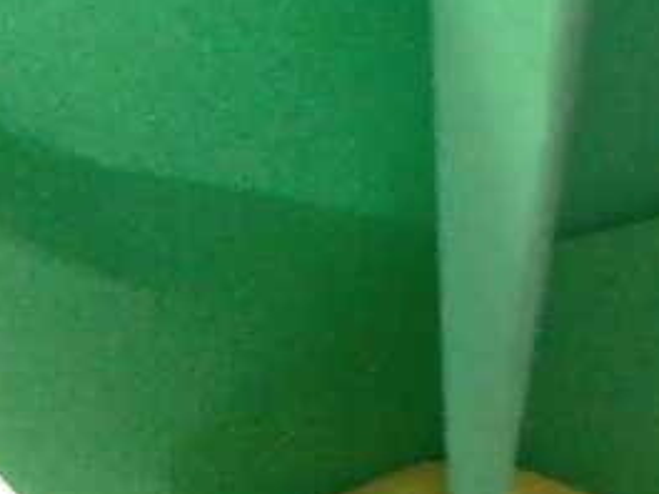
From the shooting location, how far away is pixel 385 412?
0.262 feet

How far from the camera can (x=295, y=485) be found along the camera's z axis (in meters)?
0.08

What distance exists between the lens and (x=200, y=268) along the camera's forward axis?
75 millimetres

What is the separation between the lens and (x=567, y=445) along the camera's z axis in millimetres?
80

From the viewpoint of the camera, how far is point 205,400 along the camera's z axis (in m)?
0.08

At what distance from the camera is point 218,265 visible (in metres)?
0.07

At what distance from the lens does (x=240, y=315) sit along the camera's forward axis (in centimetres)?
7.6
